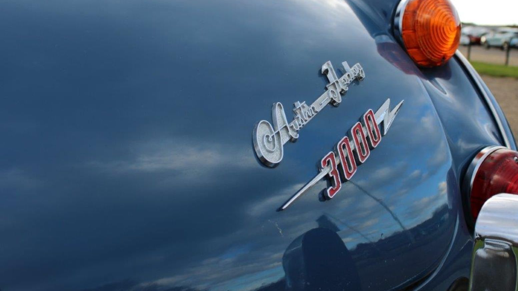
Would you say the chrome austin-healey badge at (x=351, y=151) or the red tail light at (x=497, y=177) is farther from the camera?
red tail light
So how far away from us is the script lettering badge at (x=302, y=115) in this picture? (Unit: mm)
962
